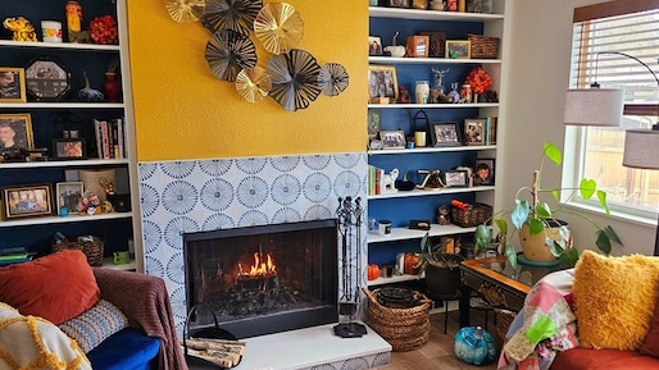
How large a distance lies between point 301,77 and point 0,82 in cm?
159

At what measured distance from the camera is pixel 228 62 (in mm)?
2857

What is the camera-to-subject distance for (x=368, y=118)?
3.62m

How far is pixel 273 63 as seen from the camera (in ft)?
9.73

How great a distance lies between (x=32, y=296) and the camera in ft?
7.26

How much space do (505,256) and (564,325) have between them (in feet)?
3.26

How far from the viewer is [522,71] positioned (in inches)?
143

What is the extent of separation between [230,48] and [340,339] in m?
1.86

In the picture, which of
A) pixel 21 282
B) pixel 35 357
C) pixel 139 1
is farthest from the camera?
pixel 139 1

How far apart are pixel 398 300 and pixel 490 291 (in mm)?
644

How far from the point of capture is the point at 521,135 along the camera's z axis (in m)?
3.69

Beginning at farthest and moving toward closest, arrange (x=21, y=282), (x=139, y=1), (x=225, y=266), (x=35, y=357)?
(x=225, y=266) → (x=139, y=1) → (x=21, y=282) → (x=35, y=357)

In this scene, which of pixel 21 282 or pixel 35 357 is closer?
pixel 35 357

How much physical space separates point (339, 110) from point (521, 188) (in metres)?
1.49

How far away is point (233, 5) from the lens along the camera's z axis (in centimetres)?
283

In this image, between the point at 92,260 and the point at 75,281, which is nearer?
the point at 75,281

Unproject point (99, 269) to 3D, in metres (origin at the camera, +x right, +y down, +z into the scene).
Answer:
(-1.16, 0.42, 2.60)

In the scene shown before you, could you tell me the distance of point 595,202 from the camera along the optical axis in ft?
10.6

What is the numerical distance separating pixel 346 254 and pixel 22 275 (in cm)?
184

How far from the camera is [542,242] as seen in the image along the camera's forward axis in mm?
2972

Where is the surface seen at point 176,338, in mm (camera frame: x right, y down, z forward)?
(-736, 739, 2487)

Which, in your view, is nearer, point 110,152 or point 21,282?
point 21,282

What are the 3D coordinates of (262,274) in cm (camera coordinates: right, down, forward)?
(-43, 57, 326)
